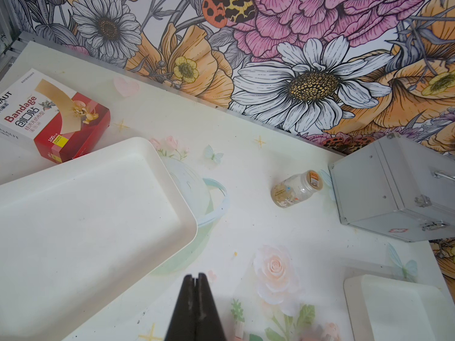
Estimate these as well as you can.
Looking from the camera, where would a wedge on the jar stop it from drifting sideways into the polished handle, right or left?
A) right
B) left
A
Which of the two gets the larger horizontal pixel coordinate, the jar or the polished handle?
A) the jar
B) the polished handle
B
